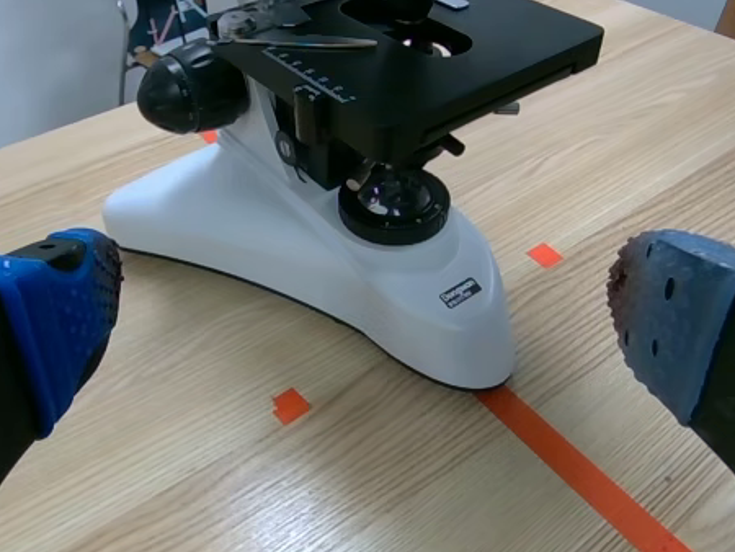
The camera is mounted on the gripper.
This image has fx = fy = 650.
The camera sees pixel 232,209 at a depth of 0.41 m.
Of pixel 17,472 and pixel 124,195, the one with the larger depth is pixel 124,195.
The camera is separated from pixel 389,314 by 0.36 m.
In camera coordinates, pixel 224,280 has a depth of 0.44 m.
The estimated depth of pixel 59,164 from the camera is 0.54 m.
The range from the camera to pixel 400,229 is 0.36 m.
